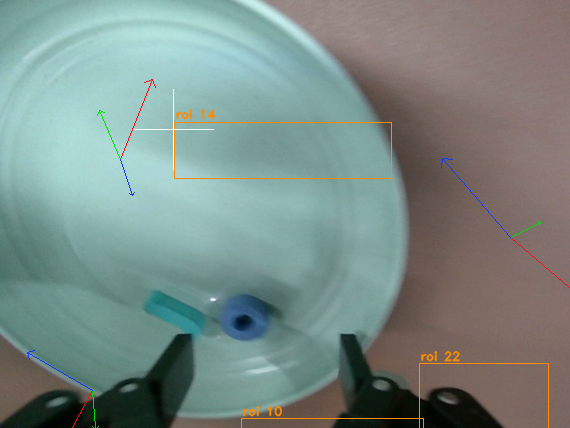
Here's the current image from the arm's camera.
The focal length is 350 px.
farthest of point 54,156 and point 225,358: point 225,358
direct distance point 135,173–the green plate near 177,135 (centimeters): 2.6
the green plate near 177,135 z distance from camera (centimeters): 13.9
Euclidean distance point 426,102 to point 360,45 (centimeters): 3.4
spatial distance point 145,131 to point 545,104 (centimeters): 15.7
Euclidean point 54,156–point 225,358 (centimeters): 12.5
